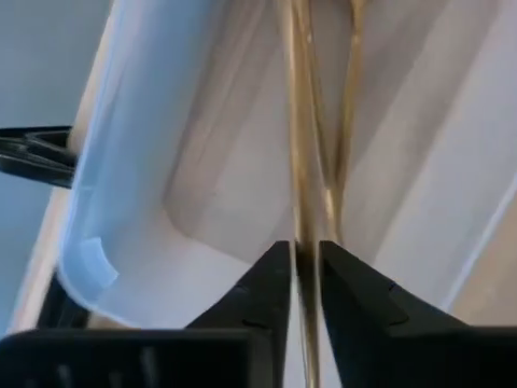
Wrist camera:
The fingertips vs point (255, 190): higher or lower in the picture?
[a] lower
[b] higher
a
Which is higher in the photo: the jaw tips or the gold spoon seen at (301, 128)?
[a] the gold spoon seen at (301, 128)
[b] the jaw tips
a
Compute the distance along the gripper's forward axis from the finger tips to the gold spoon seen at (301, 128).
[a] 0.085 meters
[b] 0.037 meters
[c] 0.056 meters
c
